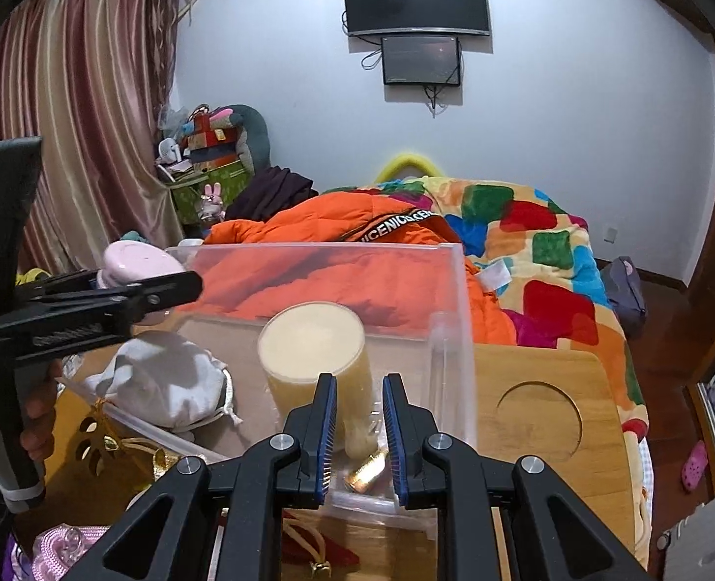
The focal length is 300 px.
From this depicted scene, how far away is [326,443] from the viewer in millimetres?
75

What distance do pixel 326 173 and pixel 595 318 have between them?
1662 millimetres

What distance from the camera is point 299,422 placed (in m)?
0.084

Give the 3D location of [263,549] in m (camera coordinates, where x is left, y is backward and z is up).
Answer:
(0.017, -0.038, -0.047)

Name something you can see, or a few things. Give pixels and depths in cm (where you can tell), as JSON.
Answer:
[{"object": "bin", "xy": [460, 327], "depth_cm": 13.6}, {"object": "pink cord", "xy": [61, 548]}, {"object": "cream cylindrical cup", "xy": [314, 347], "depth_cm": 13.9}, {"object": "wooden tray table", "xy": [538, 415], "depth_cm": 17.0}, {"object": "pink case", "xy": [137, 268], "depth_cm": 14.2}]

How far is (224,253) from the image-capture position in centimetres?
22.9

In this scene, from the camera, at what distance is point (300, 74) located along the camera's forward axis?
142.6 cm

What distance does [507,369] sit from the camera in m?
0.204

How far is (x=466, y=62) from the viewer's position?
1167mm

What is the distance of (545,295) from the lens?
0.489 m

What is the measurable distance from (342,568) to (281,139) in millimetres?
1979

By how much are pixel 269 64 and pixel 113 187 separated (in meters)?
1.187

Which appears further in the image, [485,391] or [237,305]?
[237,305]

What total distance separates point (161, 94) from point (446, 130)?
1.901 metres

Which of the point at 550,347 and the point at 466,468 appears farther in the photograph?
the point at 550,347

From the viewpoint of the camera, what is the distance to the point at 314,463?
0.067m

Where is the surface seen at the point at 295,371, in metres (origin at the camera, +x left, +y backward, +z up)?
(0.027, -0.129, -0.035)
